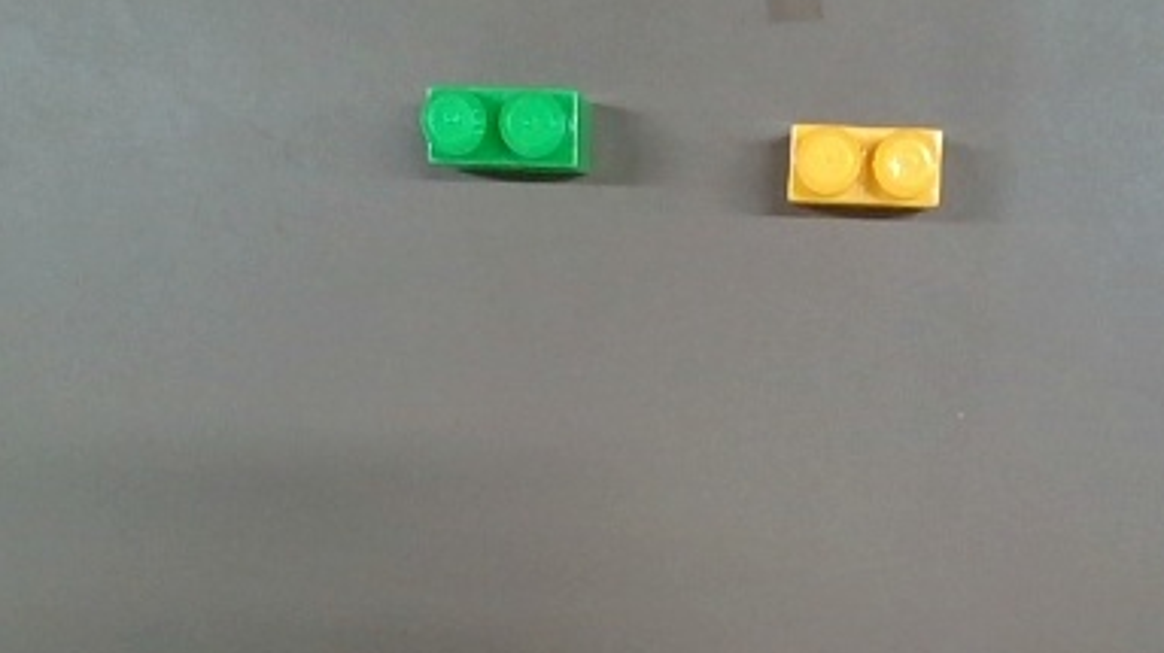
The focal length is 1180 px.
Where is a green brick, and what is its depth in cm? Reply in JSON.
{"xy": [484, 129], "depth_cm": 47.7}
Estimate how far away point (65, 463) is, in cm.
55.4
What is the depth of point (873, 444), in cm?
54.1
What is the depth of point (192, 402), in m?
0.55
